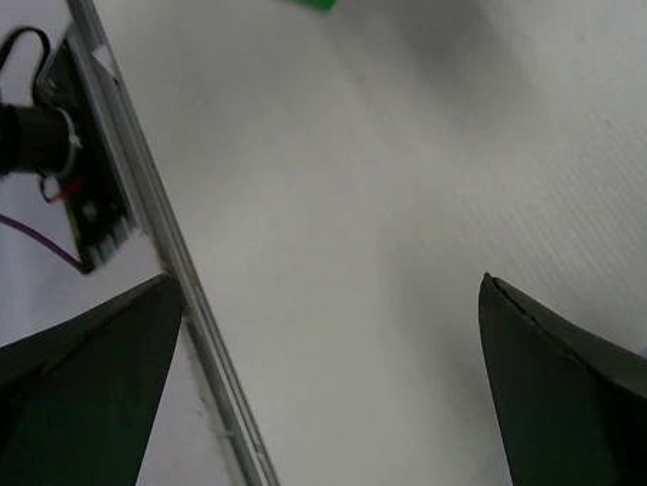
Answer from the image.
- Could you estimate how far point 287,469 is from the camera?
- Approx. 37.5 cm
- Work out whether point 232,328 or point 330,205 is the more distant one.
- Point 232,328
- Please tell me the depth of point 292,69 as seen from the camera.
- Approx. 35.8 cm
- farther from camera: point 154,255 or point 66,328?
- Point 154,255
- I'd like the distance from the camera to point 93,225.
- Approx. 53.1 cm
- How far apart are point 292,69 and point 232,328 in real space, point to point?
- Approx. 18.6 cm
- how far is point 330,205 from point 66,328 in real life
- Approx. 24.2 cm
